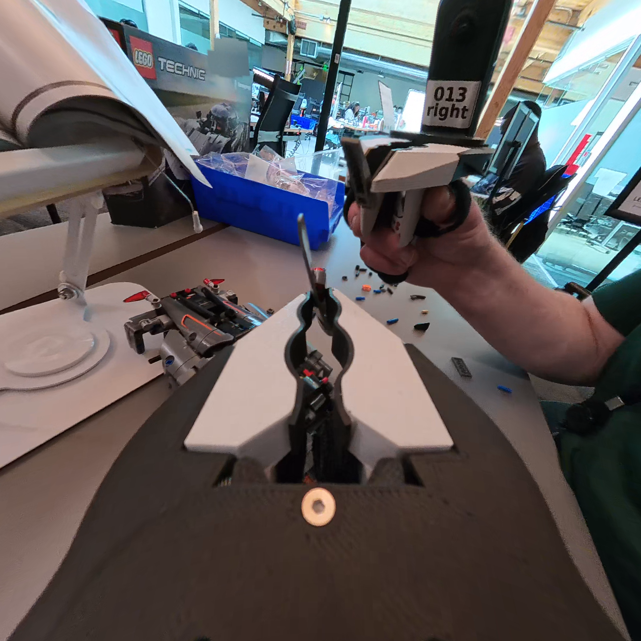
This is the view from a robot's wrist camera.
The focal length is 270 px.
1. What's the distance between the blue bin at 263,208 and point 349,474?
48.2 centimeters.
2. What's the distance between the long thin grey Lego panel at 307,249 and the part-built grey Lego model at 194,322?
16.3 centimeters.
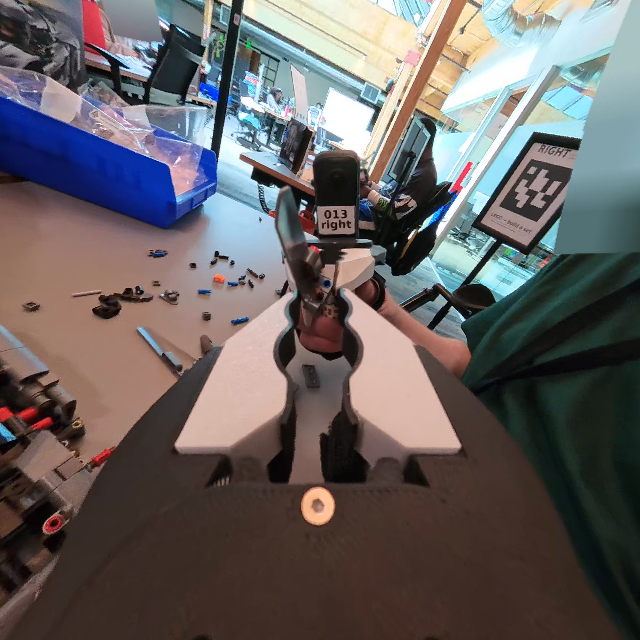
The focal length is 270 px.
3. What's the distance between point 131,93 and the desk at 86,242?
246.8 centimeters.
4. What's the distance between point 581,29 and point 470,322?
443.5 centimeters.
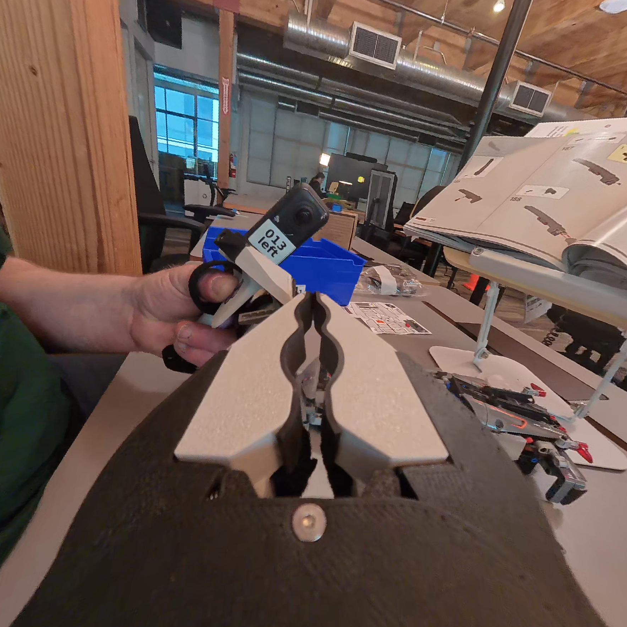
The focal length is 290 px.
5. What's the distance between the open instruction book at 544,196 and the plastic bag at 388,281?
35.8 centimeters.
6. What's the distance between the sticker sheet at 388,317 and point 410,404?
54.2 centimeters.
